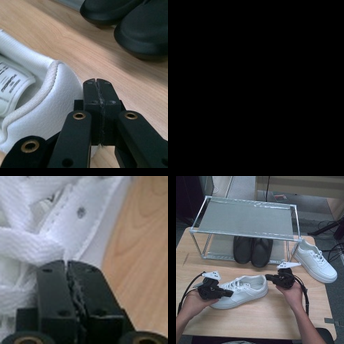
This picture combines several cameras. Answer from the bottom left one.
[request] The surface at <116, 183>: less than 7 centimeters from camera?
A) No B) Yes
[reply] A) No
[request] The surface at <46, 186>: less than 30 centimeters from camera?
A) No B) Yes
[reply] B) Yes
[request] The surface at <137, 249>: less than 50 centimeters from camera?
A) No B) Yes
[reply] B) Yes
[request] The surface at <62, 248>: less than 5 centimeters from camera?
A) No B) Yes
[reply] A) No
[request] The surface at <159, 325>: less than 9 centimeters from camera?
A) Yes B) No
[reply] B) No
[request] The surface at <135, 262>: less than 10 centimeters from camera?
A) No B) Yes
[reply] A) No
